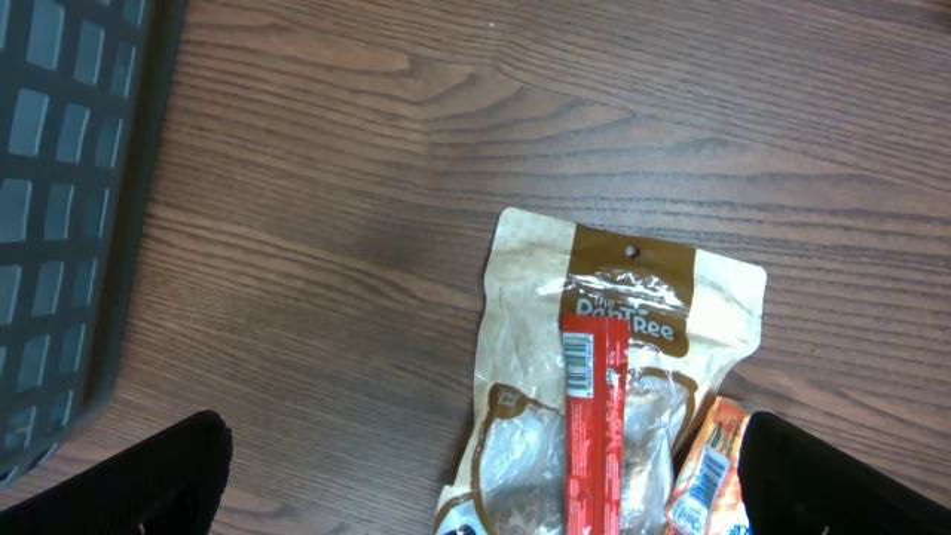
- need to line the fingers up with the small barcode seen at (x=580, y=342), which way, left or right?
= right
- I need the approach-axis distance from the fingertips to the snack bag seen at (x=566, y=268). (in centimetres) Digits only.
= 17
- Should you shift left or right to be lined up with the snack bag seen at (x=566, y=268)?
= right
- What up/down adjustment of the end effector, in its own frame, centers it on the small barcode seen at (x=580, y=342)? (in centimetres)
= down by 7
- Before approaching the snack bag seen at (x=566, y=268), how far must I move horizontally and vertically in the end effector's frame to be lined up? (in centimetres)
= right by 5, down by 4
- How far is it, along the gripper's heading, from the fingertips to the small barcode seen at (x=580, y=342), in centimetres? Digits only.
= 14
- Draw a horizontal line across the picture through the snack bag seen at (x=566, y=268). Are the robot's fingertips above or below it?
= below
